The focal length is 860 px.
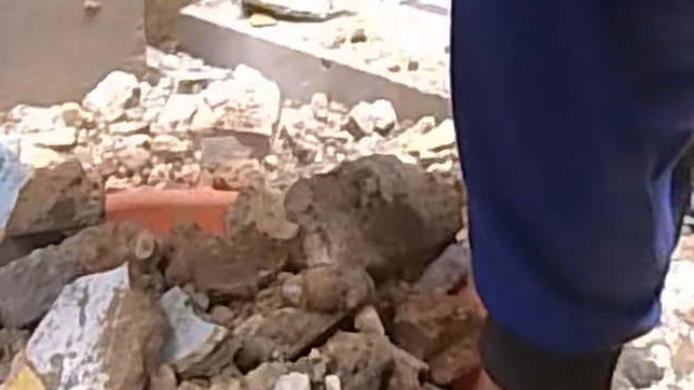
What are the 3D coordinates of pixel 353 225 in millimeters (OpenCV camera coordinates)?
(3, 18, 511)

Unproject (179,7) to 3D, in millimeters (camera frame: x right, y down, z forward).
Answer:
(-236, -264, 1214)

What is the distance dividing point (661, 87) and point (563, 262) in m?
0.07

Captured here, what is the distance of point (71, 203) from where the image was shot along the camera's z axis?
55.4cm

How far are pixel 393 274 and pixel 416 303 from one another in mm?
27

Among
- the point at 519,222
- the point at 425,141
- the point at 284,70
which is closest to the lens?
the point at 519,222

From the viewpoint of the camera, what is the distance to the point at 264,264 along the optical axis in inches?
19.15

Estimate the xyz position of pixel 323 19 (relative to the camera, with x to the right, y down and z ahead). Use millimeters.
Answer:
(-34, -227, 1150)

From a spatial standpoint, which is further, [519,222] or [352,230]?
[352,230]

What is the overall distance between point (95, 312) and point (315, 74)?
699 millimetres

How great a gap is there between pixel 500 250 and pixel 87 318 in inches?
8.14

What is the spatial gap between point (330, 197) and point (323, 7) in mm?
721

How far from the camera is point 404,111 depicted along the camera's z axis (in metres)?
1.02

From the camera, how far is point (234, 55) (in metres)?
1.16

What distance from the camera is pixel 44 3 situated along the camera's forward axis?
32.83 inches

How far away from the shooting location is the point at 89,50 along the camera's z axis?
35.32 inches

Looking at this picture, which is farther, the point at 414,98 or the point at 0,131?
the point at 414,98

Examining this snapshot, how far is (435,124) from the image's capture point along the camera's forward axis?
1.00 meters

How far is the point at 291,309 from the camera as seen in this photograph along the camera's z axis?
0.45 meters

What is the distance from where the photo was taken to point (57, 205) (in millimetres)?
540

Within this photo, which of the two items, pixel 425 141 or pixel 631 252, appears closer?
pixel 631 252

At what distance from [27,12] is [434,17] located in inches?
23.05

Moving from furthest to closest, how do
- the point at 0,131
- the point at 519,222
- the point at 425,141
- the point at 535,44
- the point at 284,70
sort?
the point at 284,70, the point at 425,141, the point at 0,131, the point at 519,222, the point at 535,44
